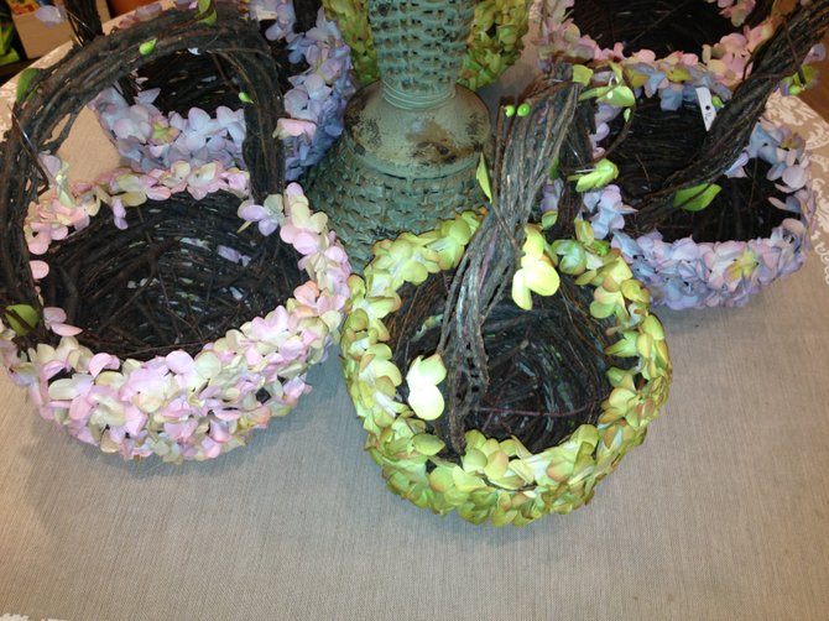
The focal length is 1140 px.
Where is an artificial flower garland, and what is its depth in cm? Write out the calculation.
Position in the image: (493, 459)
Opposite edges: (344, 370), (663, 402)
Span in pixels = sqrt((663 - 344)^2 + (402 - 370)^2) = 321 px
Physical span: about 18.8 cm
Distance from the camera = focal length * physical span / span in pixels = 1140 * 18.8 / 321 = 66.8 cm
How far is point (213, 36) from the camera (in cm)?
63.7
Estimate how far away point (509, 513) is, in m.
0.671
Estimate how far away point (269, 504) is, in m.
0.733
